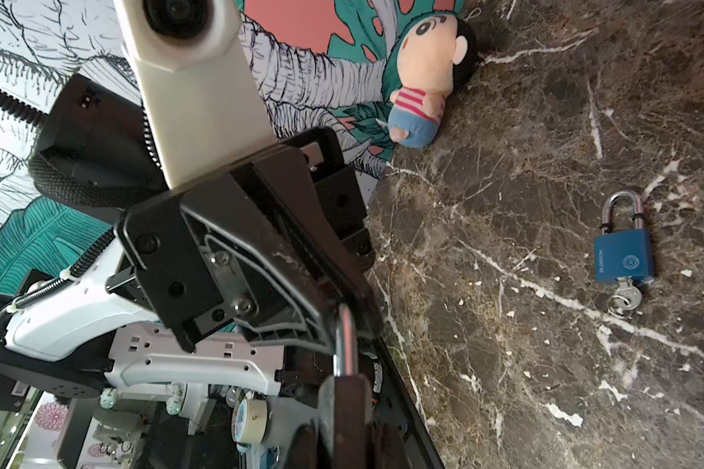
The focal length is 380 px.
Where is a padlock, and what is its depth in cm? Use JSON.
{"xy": [623, 249], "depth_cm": 29.5}
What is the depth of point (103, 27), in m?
0.55
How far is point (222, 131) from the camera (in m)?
0.15
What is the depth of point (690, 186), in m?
0.28
